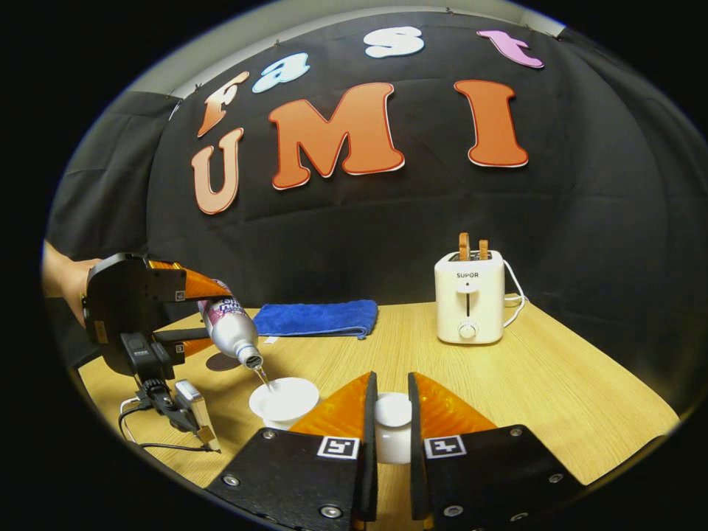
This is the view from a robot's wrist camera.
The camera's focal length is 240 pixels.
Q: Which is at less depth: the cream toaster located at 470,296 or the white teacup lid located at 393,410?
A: the white teacup lid
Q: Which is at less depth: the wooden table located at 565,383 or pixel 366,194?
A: the wooden table located at 565,383
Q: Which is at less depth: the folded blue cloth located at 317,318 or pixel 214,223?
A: the folded blue cloth located at 317,318
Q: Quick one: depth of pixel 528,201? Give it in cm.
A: 44.1 cm
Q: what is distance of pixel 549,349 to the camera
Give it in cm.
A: 26.5 cm
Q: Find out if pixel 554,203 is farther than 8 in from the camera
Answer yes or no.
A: yes
